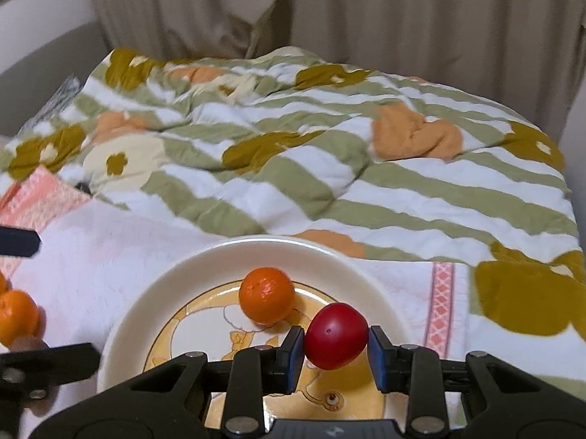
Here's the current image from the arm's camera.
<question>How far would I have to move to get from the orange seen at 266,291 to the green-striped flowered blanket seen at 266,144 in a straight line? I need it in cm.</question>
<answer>The Euclidean distance from the orange seen at 266,291 to the green-striped flowered blanket seen at 266,144 measures 51.7 centimetres.</answer>
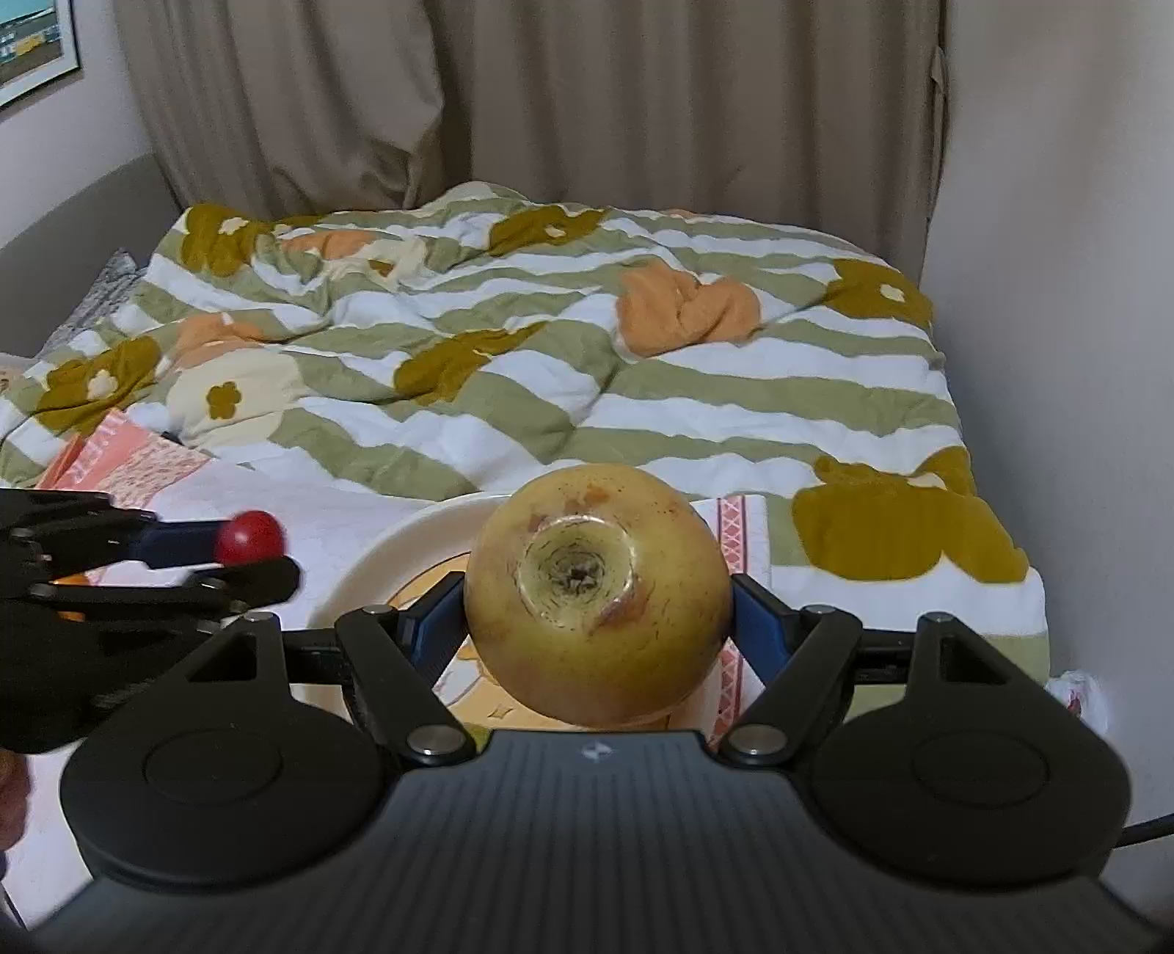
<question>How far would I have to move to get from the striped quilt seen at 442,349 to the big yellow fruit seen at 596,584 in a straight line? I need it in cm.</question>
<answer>The Euclidean distance from the striped quilt seen at 442,349 to the big yellow fruit seen at 596,584 measures 69.5 centimetres.</answer>
